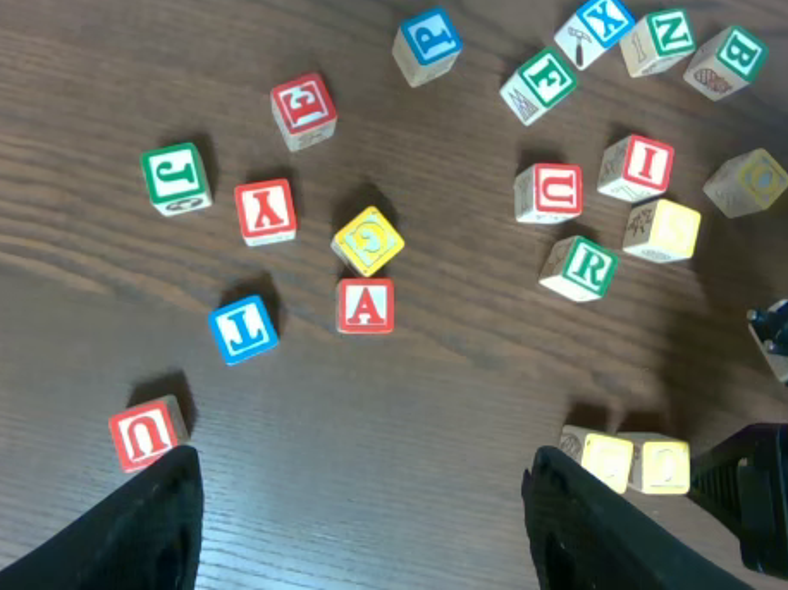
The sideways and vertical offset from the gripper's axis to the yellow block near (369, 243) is 0.5 cm to the right and 4.8 cm down.
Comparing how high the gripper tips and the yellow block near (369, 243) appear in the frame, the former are lower.
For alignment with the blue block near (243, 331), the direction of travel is left.
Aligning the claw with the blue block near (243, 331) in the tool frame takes 6.3 cm to the left and 8.6 cm down.
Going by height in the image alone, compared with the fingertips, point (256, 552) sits lower.
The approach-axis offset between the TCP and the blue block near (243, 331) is 19.0 cm.
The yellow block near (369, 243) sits 22.8 cm from the gripper's fingertips.
